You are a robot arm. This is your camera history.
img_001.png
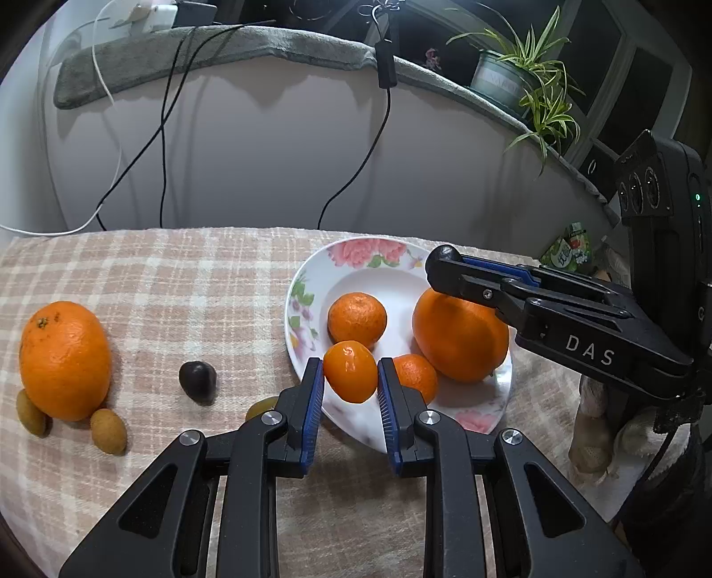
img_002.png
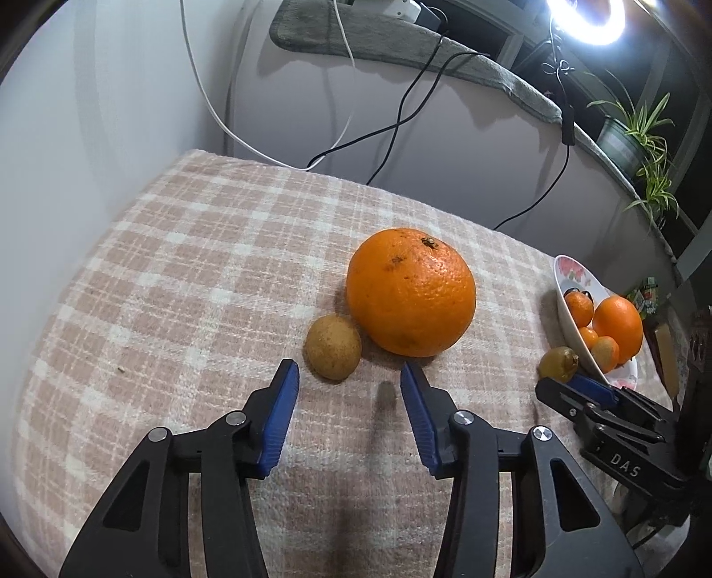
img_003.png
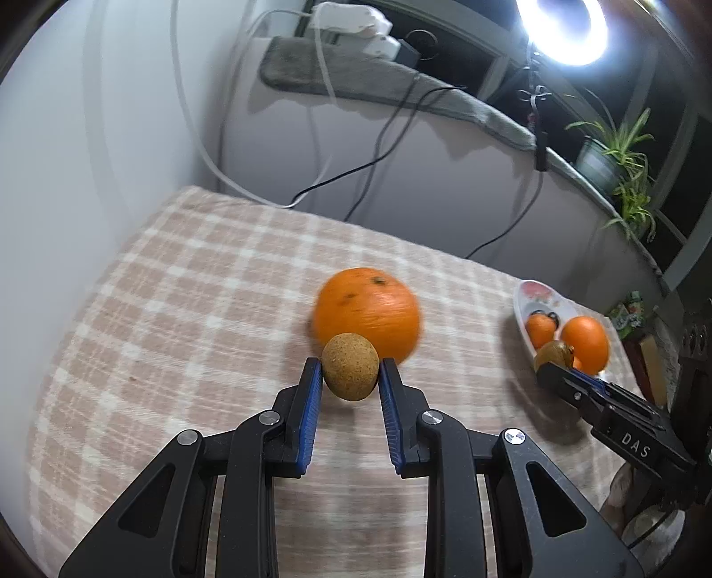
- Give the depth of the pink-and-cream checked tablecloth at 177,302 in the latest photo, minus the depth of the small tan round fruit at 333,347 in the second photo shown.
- 5.3 centimeters
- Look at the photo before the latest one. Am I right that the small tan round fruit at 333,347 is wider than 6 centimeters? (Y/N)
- N
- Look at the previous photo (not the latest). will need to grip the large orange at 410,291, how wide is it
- 7.0 centimeters
